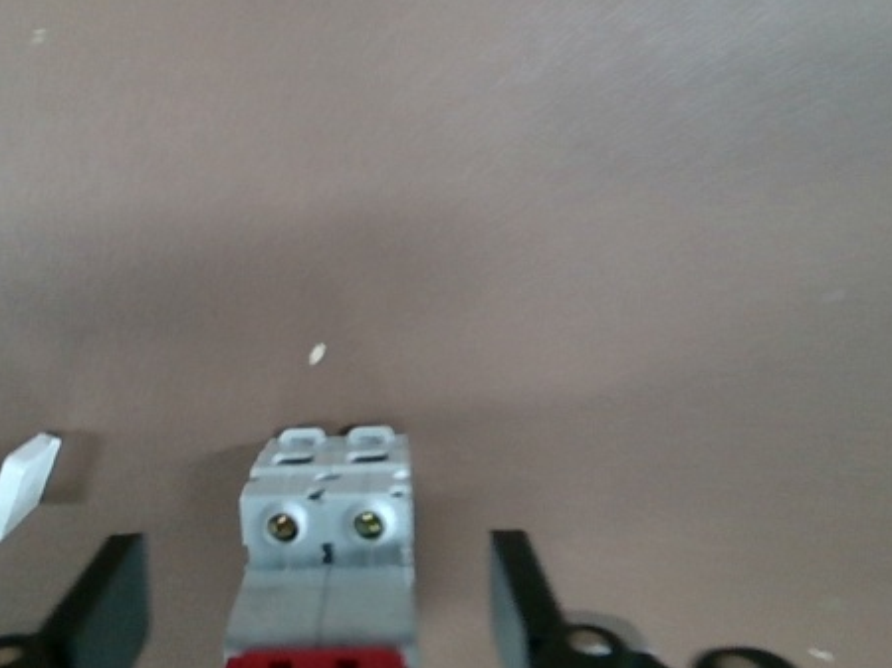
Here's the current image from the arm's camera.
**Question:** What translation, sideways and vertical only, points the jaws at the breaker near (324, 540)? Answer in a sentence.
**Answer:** You'd go 2 millimeters to the right and 6 millimeters up.

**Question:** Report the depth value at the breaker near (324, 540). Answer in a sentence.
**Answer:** It's roughly 160 millimeters from the lens.

